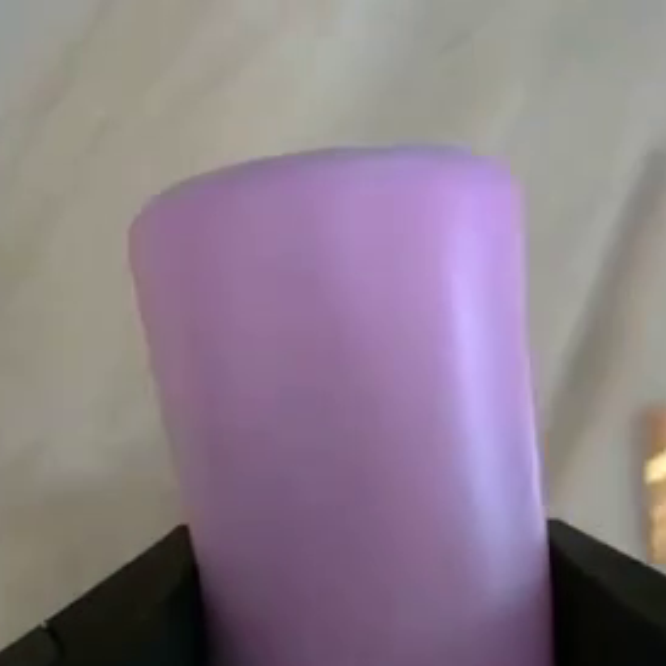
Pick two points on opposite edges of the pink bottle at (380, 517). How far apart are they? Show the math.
True size ≈ 4.1 cm
Endpoints: (191, 534), (540, 504)
Size in pixels = sqrt((540 - 191)^2 + (534 - 504)^2) = 350 px
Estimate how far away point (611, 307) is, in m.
0.202
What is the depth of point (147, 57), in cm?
17.7
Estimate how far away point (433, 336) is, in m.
0.085
